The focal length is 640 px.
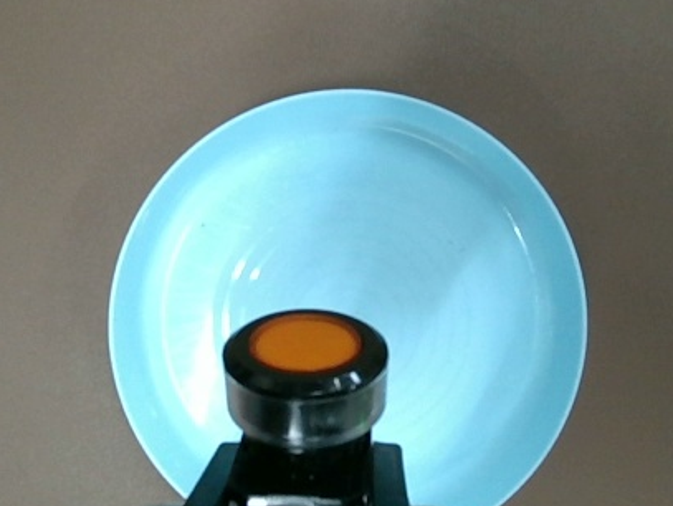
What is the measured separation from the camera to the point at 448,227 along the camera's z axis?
0.258 meters

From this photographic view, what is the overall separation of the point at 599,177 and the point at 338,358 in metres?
0.176

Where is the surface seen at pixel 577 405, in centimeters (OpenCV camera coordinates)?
(10.3, 6.5, 27.0)

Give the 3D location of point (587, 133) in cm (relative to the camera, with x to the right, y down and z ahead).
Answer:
(10.3, -4.9, 26.0)

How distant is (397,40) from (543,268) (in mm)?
108

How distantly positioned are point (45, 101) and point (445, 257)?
0.171 meters

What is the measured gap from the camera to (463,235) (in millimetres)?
259

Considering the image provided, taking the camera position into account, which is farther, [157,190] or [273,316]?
[157,190]

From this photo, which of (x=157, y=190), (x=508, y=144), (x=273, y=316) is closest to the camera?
(x=273, y=316)

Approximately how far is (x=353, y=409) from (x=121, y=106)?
0.593ft

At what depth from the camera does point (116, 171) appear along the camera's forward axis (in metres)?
0.258

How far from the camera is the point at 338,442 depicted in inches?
5.03

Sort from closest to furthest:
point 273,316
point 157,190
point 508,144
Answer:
point 273,316 < point 157,190 < point 508,144

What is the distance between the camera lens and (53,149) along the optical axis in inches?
10.11

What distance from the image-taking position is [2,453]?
0.267 metres

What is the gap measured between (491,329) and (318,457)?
0.483 feet

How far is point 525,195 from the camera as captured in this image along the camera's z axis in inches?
9.72

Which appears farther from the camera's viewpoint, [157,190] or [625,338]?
[625,338]

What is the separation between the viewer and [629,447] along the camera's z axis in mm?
271

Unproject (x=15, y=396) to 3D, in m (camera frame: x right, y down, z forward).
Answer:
(-0.133, 0.059, 0.265)

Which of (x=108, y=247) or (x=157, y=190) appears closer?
(x=157, y=190)

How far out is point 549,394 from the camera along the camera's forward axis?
0.833 ft

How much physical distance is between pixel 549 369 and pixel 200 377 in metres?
0.141
